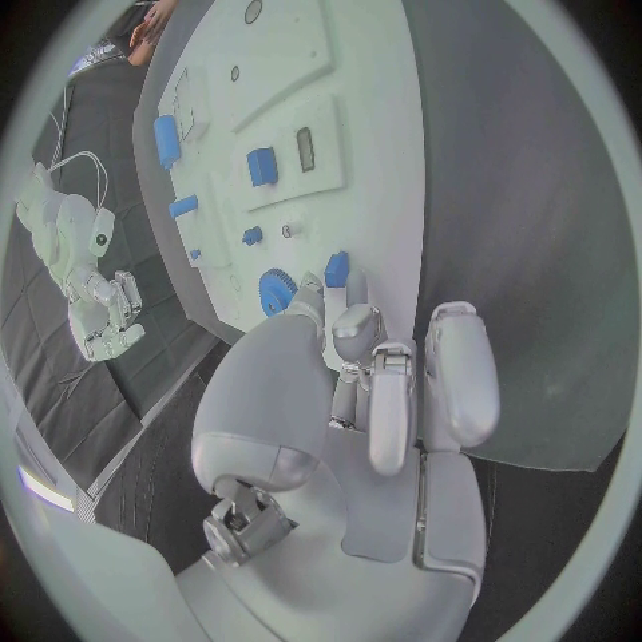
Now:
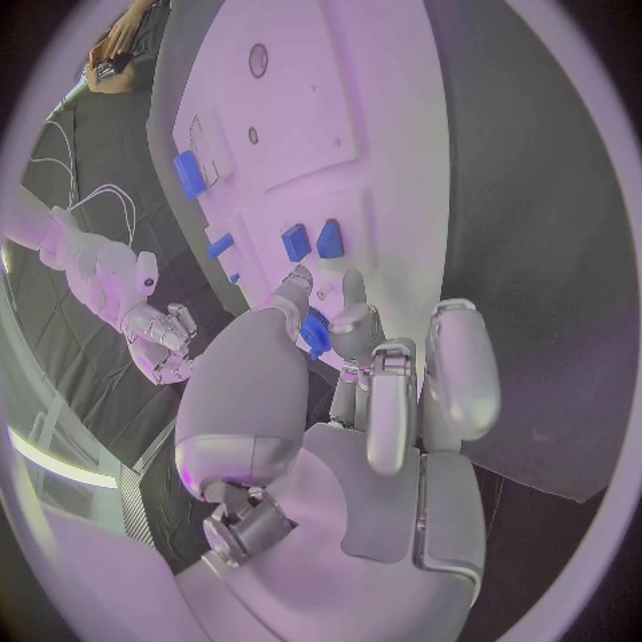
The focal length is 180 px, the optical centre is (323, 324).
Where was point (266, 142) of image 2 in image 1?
[246, 76]
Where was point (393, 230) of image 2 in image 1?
[367, 131]
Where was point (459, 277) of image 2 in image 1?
[443, 177]
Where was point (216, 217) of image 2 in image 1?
[184, 186]
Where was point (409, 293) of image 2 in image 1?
[390, 206]
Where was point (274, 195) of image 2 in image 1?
[245, 134]
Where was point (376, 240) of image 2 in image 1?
[349, 147]
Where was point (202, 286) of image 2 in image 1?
[168, 299]
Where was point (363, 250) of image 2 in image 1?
[334, 156]
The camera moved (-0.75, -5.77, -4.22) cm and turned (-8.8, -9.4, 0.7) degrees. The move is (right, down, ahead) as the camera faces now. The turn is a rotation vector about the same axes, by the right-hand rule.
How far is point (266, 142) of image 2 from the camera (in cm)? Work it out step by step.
Match in image 1: (246, 76)
Lens distortion: too large to triangulate
Depth by eye: about 11.1 cm
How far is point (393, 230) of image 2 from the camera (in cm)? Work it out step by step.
Match in image 1: (367, 131)
Lens distortion: too large to triangulate
Depth by eye: about 10.6 cm
